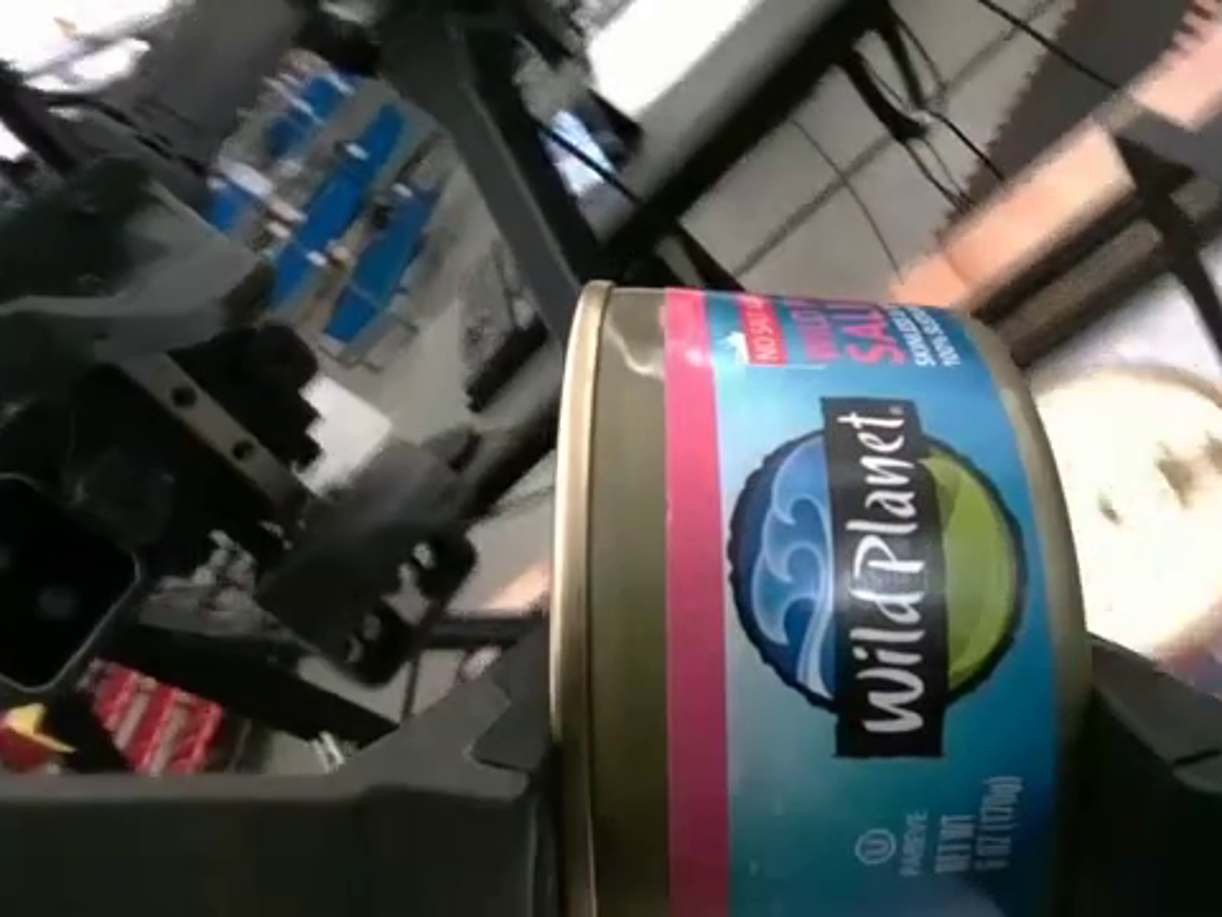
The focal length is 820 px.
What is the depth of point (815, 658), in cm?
6.9
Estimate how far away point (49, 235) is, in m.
0.18
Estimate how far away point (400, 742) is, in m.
0.06
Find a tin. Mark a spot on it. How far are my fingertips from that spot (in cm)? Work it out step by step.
Where the fingertips would meet: pixel (797, 603), depth: about 10.9 cm
Tin: pixel (821, 650), depth: about 6.9 cm
Forward = object depth - fingertip depth = 6.9 - 10.9 = -4.0 cm
Right of the fingertips: about -0.2 cm
Down from the fingertips: about -0.3 cm
Total distance = sqrt(forward^2 + right^2 + down^2) = sqrt((-4.0)^2 + (-0.2)^2 + (-0.3)^2) = 4.0 cm
